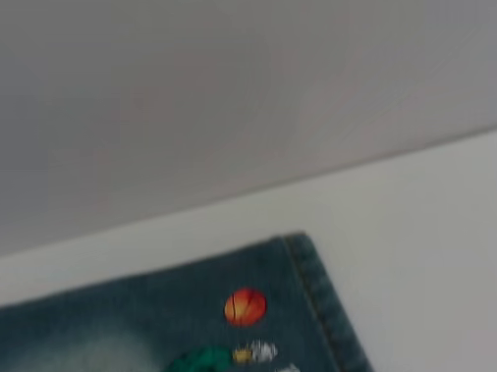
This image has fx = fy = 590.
Question: If a sideways scanning beam hits the denim at <6, 368> after the orange basketball at <247, 306>, is it travelling toward the right or left?
Answer: Left

Question: Which side of the orange basketball at <247, 306> would I tap, right or left as seen in the image, to move it farther from the denim at <6, 368>?
Answer: Left

